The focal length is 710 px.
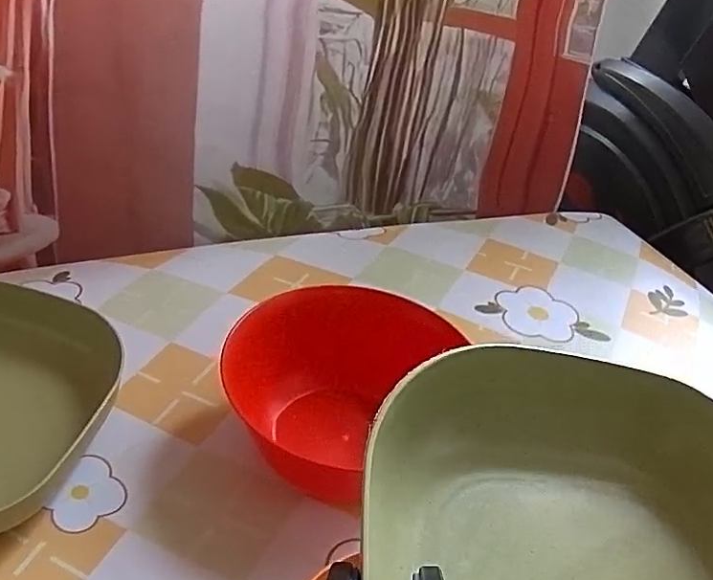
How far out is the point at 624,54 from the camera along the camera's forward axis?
82.9 cm

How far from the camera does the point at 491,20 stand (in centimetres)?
60.5

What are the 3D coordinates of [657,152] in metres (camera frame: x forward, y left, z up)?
(0.744, -0.331, 0.163)

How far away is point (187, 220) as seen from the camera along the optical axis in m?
0.590

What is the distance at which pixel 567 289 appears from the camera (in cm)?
48.6

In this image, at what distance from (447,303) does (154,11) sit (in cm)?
29.2

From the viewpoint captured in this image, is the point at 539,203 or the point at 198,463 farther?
the point at 539,203

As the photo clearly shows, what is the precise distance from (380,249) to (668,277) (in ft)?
0.761

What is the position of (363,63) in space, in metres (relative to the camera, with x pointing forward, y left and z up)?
(0.582, -0.004, 0.191)

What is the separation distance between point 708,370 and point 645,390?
10.85 inches

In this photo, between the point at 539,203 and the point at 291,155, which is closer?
the point at 291,155

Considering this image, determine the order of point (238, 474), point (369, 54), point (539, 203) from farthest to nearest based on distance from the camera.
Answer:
1. point (539, 203)
2. point (369, 54)
3. point (238, 474)

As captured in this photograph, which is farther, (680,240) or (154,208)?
(680,240)

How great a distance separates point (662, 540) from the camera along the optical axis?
19.2 centimetres

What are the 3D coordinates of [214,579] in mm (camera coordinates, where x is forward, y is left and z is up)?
(271, 59, -116)

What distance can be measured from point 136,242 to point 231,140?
11.5 centimetres

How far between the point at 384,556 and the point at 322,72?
1.564ft

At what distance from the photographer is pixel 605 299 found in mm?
484

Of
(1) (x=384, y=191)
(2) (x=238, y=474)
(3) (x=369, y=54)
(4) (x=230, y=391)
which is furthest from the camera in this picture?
(1) (x=384, y=191)

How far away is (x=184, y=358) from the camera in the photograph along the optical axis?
0.373m

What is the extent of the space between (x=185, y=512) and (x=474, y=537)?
159 mm

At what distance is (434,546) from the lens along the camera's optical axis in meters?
0.176

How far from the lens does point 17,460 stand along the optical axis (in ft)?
0.982
